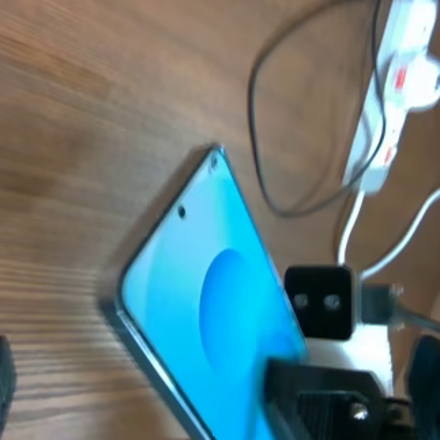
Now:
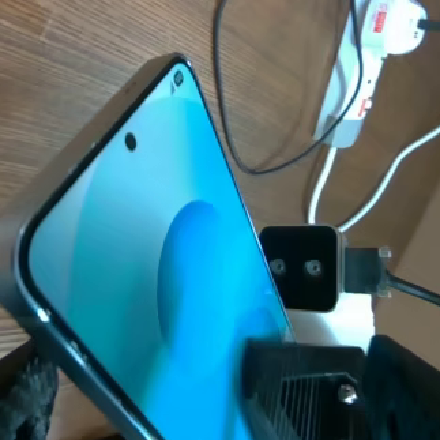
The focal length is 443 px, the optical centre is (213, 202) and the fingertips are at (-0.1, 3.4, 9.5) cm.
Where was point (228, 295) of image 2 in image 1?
[251, 322]
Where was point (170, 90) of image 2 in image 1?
[209, 172]
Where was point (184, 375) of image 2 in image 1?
[217, 379]
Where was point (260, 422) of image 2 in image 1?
[279, 423]
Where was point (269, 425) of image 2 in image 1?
[286, 427]
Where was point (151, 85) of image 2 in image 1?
[195, 168]
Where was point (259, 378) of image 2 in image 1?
[279, 388]
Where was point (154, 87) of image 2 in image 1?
[197, 170]
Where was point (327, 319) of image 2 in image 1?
[344, 347]
